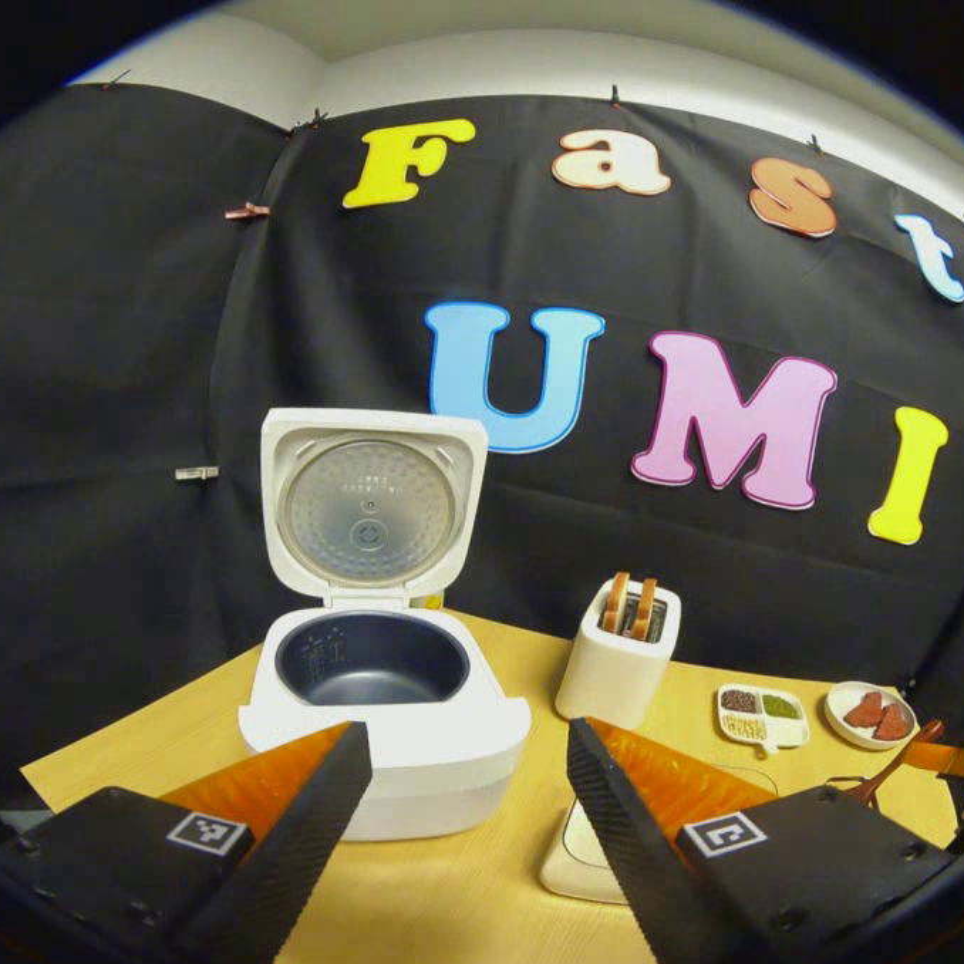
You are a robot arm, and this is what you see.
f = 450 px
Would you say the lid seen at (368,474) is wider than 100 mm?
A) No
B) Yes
B
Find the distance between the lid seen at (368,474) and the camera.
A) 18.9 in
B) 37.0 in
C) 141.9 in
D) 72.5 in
A
